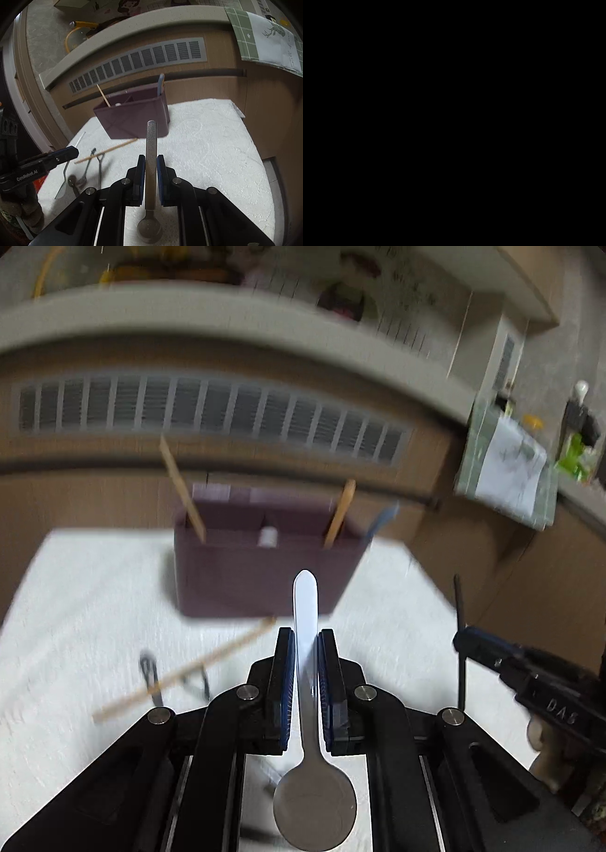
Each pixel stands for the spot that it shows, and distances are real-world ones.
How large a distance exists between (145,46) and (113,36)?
0.108 meters

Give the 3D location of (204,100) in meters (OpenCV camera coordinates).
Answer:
(0.186, -0.096, 0.359)

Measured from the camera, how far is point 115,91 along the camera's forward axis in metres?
0.425

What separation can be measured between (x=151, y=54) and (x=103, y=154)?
0.328 m

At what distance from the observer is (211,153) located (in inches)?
8.14

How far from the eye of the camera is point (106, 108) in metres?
0.263

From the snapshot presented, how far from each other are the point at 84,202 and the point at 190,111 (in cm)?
34.5

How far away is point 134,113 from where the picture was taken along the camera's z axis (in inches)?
9.99

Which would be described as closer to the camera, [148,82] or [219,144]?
[219,144]

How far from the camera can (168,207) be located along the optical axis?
151 mm

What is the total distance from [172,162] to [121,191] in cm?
16.7

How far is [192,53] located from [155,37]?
0.123 metres

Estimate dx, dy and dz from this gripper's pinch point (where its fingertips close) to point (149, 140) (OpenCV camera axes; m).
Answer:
(-0.002, -0.024, -0.006)

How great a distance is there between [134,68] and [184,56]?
0.545 feet

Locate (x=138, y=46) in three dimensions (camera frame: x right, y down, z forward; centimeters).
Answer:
(-4.0, -25.7, 30.0)

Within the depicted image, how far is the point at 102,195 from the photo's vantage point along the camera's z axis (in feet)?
0.220

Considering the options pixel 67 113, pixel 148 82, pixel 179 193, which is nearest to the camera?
pixel 179 193

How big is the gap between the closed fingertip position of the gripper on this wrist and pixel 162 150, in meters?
0.127

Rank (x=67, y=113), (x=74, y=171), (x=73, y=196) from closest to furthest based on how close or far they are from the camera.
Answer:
(x=73, y=196)
(x=74, y=171)
(x=67, y=113)

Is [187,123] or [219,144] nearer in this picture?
[219,144]

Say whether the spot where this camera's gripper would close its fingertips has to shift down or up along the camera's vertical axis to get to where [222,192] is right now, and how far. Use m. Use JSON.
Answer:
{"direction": "down", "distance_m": 0.066}

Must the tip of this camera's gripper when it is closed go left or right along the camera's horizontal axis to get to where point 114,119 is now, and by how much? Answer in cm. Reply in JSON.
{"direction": "left", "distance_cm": 9.1}

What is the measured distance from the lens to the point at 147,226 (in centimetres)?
8.4

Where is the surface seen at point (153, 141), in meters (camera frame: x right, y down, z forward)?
(0.003, 0.014, 0.122)

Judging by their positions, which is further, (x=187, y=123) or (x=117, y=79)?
(x=117, y=79)

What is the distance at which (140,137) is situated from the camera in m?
0.303

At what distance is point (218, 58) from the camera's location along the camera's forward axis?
0.877ft
